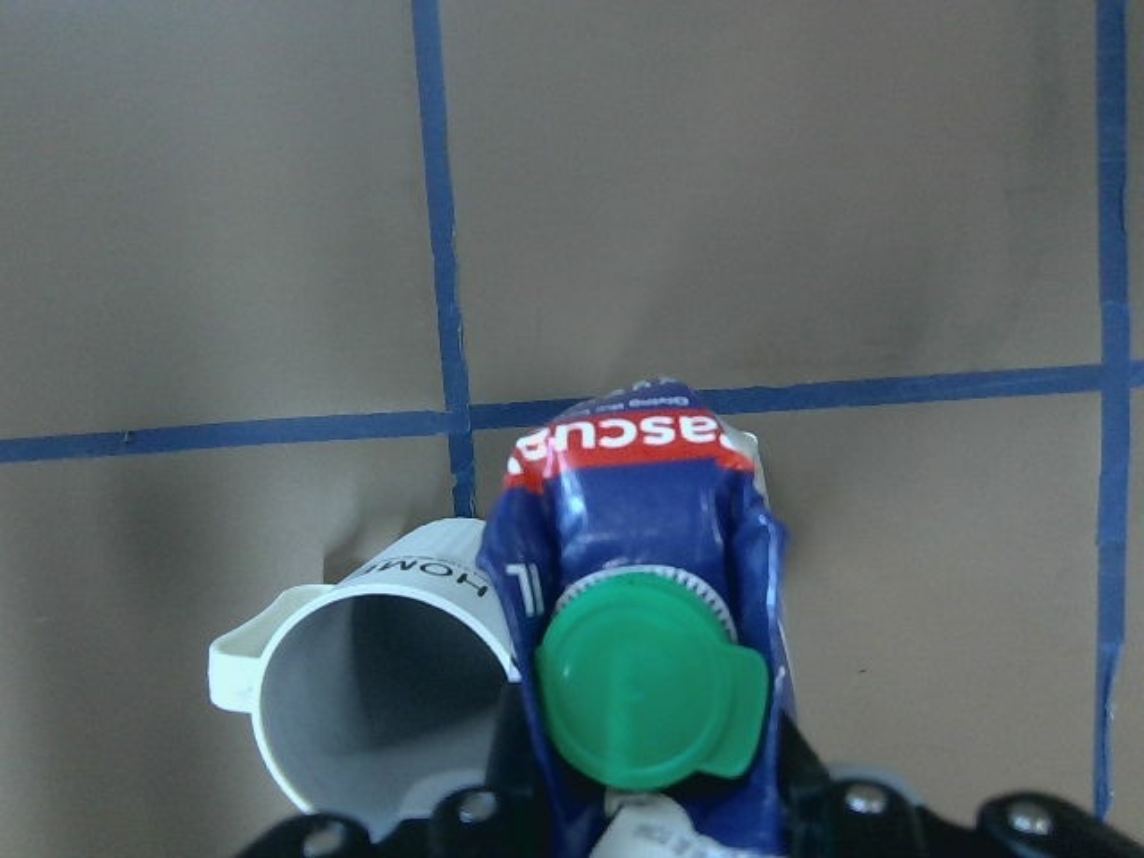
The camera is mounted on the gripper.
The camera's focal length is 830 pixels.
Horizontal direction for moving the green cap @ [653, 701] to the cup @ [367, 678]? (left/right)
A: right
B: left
B
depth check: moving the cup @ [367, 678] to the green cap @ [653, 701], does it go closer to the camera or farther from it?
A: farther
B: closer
B
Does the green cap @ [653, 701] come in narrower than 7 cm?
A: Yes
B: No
A
